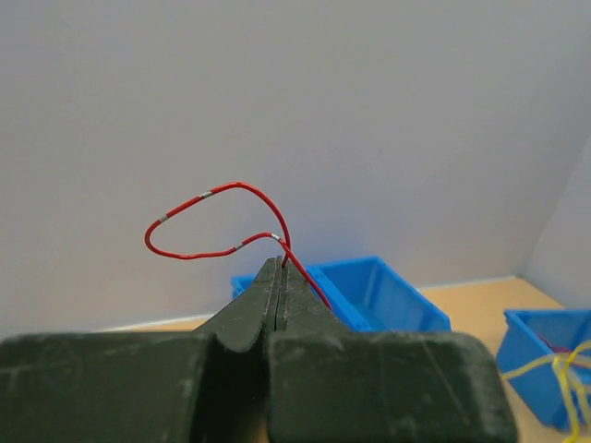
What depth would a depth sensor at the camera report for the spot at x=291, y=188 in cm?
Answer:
61.6 cm.
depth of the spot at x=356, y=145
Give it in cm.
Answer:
62.2 cm.
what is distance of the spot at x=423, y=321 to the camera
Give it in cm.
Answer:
61.4 cm.
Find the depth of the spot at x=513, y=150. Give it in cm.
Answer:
75.1 cm.
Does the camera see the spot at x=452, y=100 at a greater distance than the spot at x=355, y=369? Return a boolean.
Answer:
True
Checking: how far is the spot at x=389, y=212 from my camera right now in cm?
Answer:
71.3 cm.
